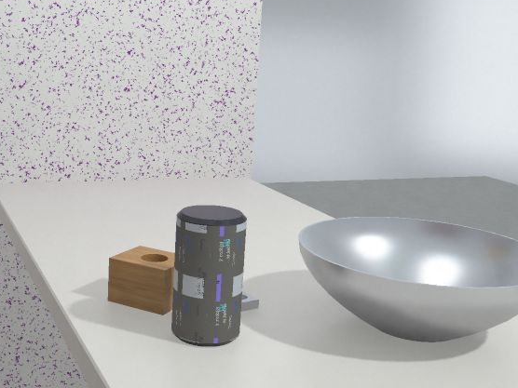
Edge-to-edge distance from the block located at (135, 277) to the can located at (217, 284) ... 3 centimeters
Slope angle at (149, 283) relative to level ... 90 deg
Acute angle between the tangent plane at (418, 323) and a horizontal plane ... 43 deg
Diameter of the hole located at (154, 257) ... 3 centimeters
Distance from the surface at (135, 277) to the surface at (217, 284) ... 13 centimeters
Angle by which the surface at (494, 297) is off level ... 77 deg
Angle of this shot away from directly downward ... 78 deg
